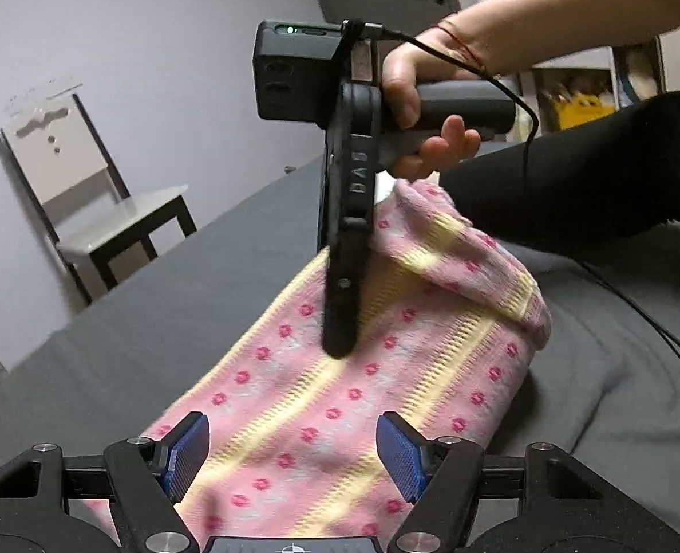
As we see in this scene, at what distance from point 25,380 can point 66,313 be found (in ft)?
3.914

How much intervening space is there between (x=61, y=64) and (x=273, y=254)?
145.9 centimetres

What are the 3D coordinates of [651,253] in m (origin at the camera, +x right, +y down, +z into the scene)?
(0.368, -0.036, 0.407)

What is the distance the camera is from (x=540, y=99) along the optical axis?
2297 mm

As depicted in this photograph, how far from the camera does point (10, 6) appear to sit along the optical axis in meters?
1.030

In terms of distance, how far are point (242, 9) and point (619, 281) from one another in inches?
91.93

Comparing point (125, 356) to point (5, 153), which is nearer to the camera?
point (125, 356)

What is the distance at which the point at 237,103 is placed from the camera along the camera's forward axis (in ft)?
6.727

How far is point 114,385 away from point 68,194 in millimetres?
1285

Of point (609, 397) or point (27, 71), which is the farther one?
point (27, 71)

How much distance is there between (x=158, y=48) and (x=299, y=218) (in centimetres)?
153.2

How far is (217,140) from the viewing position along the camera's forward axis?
197.5 centimetres

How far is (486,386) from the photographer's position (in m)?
0.233

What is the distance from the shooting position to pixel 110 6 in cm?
140.4

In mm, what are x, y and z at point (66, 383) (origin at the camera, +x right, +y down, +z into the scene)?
(-334, 127, 438)

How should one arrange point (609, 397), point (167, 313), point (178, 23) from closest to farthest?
point (609, 397)
point (167, 313)
point (178, 23)

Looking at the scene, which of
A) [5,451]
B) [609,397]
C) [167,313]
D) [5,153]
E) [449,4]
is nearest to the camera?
[609,397]

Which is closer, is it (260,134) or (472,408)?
(472,408)

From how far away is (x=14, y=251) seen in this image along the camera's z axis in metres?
1.246

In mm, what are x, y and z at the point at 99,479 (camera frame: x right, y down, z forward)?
(-55, 46, 79)

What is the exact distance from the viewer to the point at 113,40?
4.763ft

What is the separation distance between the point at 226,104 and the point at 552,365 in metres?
2.055

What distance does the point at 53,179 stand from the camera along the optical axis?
127.6cm
